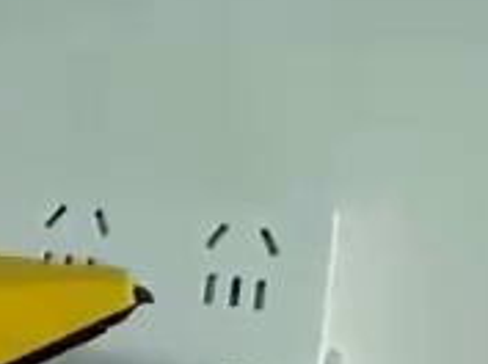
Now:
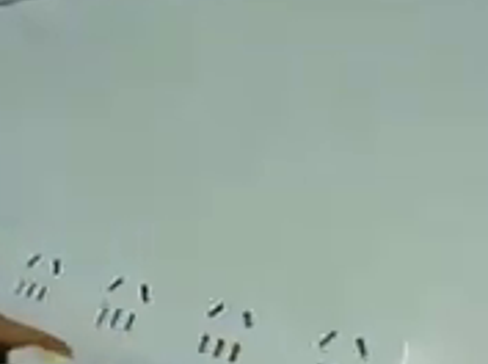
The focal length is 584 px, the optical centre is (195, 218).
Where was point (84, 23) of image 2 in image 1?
out of view
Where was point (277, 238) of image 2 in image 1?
[134, 105]
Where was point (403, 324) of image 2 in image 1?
[319, 199]
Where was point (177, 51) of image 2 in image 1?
out of view
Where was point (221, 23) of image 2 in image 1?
out of view
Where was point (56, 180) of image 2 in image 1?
out of view
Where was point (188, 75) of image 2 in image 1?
out of view
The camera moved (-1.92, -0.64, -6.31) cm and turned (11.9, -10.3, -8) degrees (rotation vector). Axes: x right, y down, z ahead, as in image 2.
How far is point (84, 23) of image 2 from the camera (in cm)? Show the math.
Match in image 1: out of view, so can't triangulate
Estimated depth ≈ 33.9 cm
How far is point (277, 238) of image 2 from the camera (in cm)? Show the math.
Match in image 1: (134, 105)
Lens distortion: small
With the camera's turn undone = (134, 105) rotated by (-11.9, 10.3, 8) degrees = (247, 228)
Disparity in x = 247 - 277 = -30 px
Pixels from centre = 247 - 195 = 52 px
Depth = (focal length · move right - pixels from centre · move ahead) / disparity = (584 · (-1.92) - 52 · (-6.31)) / (-30) = (-1121.28 - (-328.12)) / (-30) = -793.16 / (-30) = 26.4 cm
